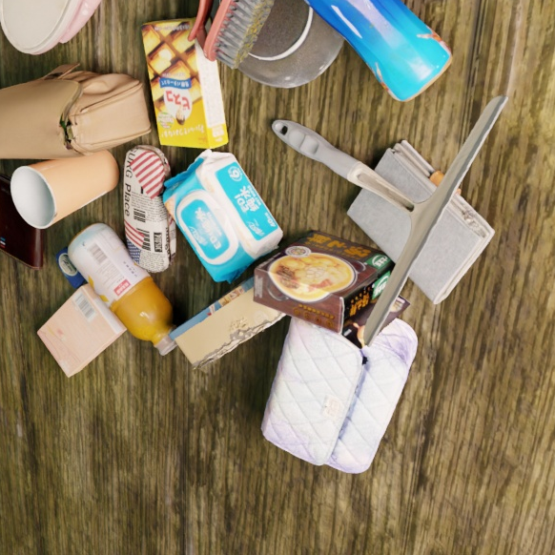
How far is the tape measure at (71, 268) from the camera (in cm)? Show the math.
Endpoints: (58, 251), (80, 287)
Real size ~ 5.7 cm
Size in the image = sqrt((80 - 58)**2 + (287 - 251)**2) = 42 px
Focal length ~ 880 px
Depth = focal length * real size / size in the image = 880 * 5.7 / 42 = 119.4 cm
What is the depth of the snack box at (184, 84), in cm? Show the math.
Endpoints: (174, 19), (196, 148)
Real size ~ 14.5 cm
Size in the image = sqrt((196 - 174)**2 + (148 - 19)**2) = 131 px
Depth = focal length * real size / size in the image = 880 * 14.5 / 131 = 97.4 cm
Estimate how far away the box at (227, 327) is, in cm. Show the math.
Endpoints: (191, 364), (273, 308)
Real size ~ 11.3 cm
Size in the image = sqrt((273 - 191)**2 + (364 - 308)**2) = 99 px
Depth = focal length * real size / size in the image = 880 * 11.3 / 99 = 100.4 cm
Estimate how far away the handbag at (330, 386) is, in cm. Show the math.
Endpoints: (396, 319), (353, 473)
Real size ~ 17.4 cm
Size in the image = sqrt((396 - 353)**2 + (473 - 319)**2) = 160 px
Depth = focal length * real size / size in the image = 880 * 17.4 / 160 = 95.7 cm
